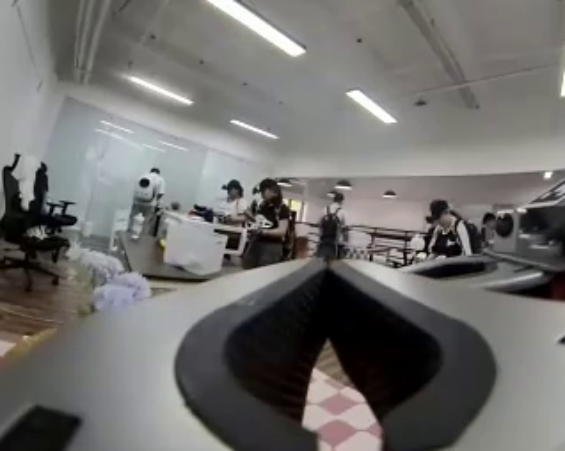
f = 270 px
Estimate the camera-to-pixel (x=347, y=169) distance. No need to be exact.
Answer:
Approximately 17 feet.
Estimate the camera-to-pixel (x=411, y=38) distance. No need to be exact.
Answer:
Approximately 8 feet.
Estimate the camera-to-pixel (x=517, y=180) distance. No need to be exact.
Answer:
Approximately 13 feet.
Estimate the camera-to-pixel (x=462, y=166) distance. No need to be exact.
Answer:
Approximately 12 feet.
